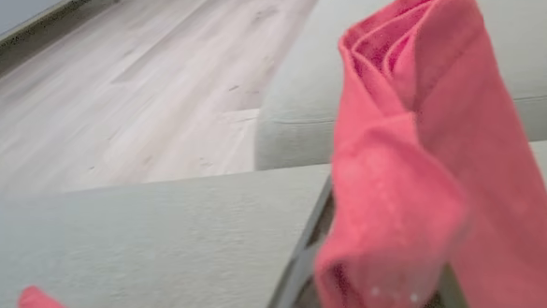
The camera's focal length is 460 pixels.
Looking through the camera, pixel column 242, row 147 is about one hundred seventeen centimetres away.
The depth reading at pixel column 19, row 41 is two hundred eighty-six centimetres.
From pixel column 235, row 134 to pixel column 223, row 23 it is ninety-nine centimetres.
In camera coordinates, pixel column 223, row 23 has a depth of two hundred seven centimetres.
